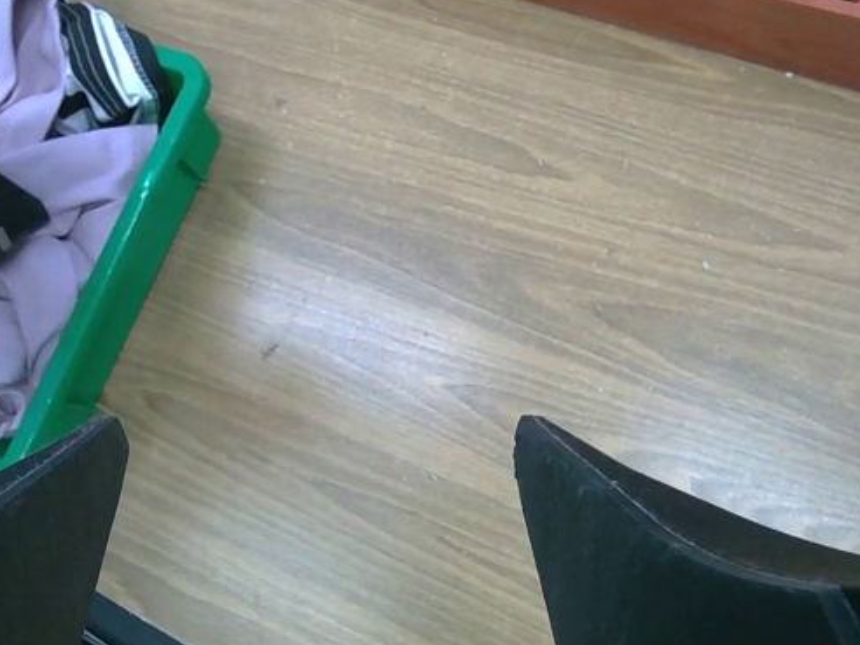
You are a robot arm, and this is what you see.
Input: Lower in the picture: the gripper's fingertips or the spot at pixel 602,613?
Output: The spot at pixel 602,613.
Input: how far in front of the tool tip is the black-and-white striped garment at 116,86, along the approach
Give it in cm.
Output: 26.0 cm.
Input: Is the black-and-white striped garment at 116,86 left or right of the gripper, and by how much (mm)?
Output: Left: 114 mm.
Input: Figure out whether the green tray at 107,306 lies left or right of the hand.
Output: Left.
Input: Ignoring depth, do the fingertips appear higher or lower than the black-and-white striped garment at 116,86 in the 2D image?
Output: Lower.
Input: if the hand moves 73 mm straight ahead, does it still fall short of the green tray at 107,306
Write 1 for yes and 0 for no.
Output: 1
